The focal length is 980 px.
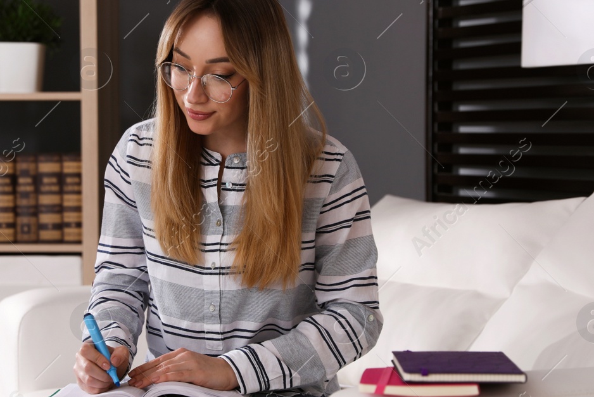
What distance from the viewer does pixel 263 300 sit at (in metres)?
1.59

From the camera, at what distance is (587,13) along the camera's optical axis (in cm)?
213

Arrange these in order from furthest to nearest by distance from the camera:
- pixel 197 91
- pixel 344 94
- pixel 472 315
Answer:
pixel 344 94
pixel 472 315
pixel 197 91

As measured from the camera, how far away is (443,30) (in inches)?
102

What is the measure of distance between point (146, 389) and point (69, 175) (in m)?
1.42

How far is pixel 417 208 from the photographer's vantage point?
2.18m

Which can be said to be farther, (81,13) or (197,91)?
(81,13)

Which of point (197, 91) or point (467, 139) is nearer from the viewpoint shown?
point (197, 91)

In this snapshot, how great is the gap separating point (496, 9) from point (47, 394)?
140 centimetres

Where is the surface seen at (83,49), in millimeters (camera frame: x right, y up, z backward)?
(-592, 412, -2667)

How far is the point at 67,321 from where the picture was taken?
6.74 feet

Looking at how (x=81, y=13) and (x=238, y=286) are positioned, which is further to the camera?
(x=81, y=13)

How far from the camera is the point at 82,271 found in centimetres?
272

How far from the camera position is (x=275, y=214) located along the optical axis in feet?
5.10

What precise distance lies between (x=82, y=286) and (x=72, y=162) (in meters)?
0.51

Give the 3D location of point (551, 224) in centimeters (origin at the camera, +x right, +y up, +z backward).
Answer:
(48, -5, -190)

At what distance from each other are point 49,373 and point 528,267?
3.28 feet

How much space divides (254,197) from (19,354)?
744mm

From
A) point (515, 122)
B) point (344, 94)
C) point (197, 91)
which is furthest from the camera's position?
point (344, 94)

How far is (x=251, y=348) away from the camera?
1.51m

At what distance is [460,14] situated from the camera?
2.55m

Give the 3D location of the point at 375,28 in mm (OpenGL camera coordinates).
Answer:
(224, 490, -2839)

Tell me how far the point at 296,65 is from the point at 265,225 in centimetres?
29
